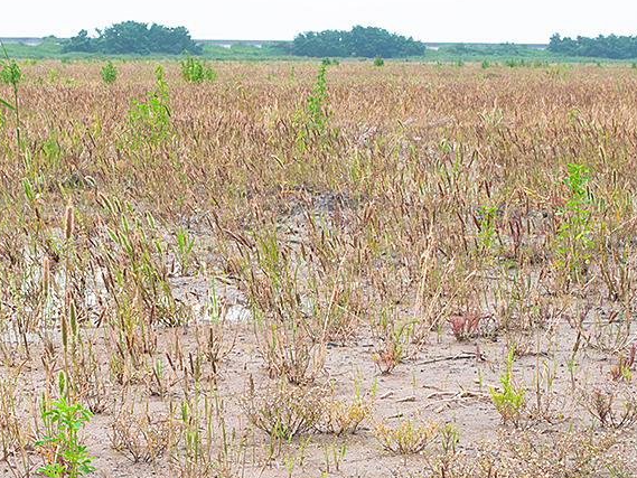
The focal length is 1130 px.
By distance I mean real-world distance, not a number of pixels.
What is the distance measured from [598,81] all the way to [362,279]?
20.6 m

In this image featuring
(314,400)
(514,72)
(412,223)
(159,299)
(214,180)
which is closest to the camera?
(314,400)

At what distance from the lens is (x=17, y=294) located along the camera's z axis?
6635mm

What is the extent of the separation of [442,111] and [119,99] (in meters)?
5.05

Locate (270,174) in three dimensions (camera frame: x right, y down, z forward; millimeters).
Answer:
(-469, -618, 10893)

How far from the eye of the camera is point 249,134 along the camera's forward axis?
12407mm

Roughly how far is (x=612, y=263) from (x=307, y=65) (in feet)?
124

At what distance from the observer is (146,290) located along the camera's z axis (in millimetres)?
6606

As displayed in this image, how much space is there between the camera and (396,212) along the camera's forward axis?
29.3 feet

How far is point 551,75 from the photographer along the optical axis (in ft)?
101

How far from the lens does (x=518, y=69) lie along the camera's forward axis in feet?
131

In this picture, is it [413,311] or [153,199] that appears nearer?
[413,311]

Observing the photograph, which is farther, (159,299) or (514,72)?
(514,72)

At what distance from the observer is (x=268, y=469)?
4510mm

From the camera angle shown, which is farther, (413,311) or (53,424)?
(413,311)

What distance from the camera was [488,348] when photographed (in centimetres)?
627

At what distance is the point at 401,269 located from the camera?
801 centimetres

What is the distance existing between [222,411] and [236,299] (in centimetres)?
261

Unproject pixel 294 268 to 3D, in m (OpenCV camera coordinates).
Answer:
(-0.16, 0.20, 7.69)

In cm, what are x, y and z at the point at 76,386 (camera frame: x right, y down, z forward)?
(-116, 71, 532)

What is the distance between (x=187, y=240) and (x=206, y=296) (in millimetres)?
812

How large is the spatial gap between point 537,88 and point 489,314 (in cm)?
1584

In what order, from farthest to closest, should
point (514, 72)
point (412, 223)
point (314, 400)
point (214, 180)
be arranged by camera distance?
point (514, 72) → point (214, 180) → point (412, 223) → point (314, 400)
